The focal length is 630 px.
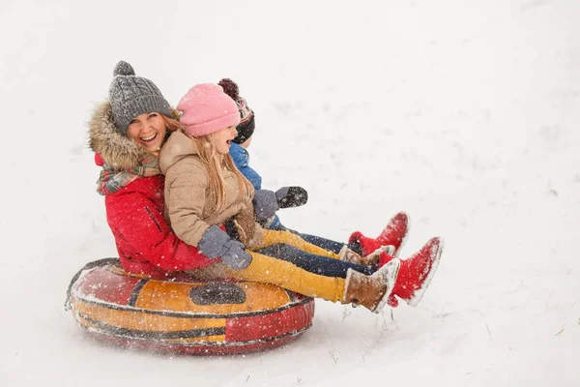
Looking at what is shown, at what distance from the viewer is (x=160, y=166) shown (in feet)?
15.4

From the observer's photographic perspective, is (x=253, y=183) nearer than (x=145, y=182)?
No

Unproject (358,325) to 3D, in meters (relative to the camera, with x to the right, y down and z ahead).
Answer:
(0.57, 1.11, 5.25)

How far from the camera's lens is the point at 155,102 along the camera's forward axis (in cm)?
476

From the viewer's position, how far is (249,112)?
603cm

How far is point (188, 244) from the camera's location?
4566 millimetres

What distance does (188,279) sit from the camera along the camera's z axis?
15.9 ft

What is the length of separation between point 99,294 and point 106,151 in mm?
1135

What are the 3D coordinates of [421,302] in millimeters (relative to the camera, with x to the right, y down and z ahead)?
(1140, 939, 5410)

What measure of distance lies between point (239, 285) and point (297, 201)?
1.08 m

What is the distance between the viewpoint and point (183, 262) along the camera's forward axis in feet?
15.3

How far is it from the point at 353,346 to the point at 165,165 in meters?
1.94

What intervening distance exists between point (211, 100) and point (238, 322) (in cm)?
168

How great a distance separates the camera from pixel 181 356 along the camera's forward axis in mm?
4707

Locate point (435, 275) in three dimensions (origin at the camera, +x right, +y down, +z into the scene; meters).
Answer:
(1.39, 0.78, 5.99)

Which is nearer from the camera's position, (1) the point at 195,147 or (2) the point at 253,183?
(1) the point at 195,147

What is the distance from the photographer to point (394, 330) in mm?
4906

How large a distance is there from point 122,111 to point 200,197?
0.90 m

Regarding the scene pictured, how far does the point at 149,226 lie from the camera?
181 inches

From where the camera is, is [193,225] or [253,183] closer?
[193,225]

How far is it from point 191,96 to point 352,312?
92.8 inches
